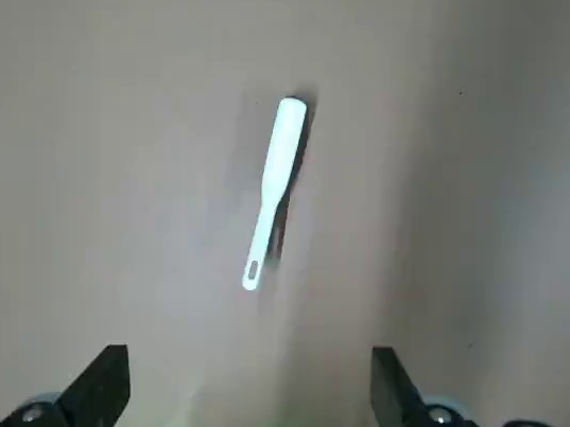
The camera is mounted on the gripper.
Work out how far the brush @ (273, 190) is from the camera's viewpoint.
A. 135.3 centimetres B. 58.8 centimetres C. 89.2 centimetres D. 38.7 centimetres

B. 58.8 centimetres

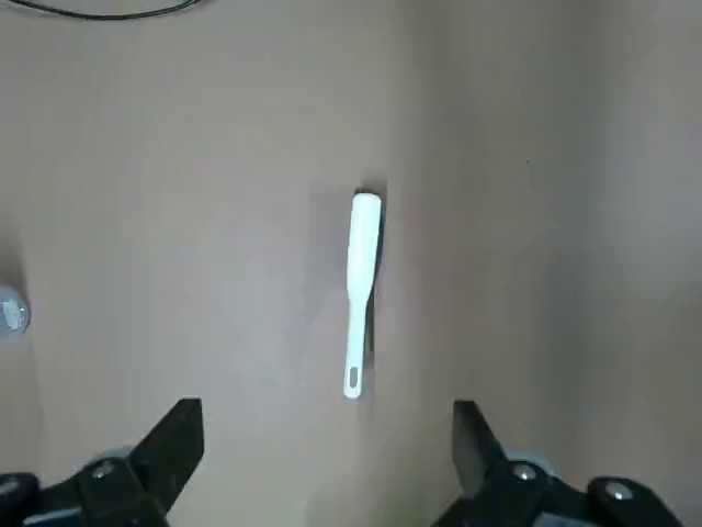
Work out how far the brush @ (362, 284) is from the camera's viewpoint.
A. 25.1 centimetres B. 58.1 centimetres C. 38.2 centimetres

B. 58.1 centimetres

